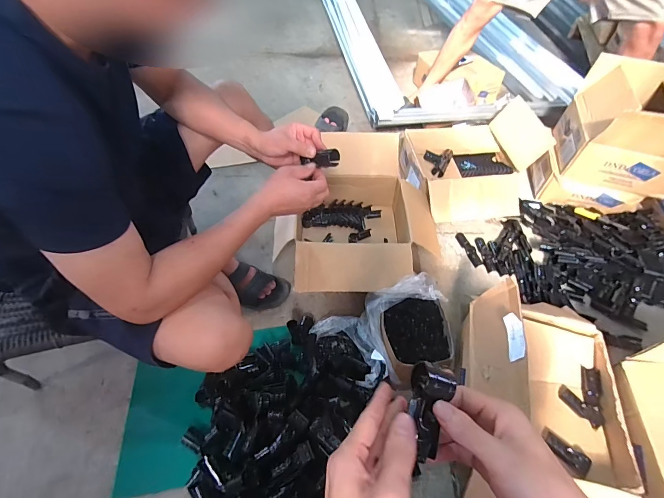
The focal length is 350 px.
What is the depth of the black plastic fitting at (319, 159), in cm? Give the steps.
Edge pixels: (300, 161), (340, 156)
Real size ≈ 7.8 cm
Size in pixels = sqrt((340 - 300)^2 + (161 - 156)^2) = 40 px
Distance = focal length * real size / size in pixels = 350 * 7.8 / 40 = 68.2 cm
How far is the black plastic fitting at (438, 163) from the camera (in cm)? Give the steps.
Edge pixels: (423, 156), (453, 156)
Real size ≈ 10.0 cm
Size in pixels = 453 - 423 = 30 px
Distance = focal length * real size / size in pixels = 350 * 10.0 / 30 = 116.7 cm
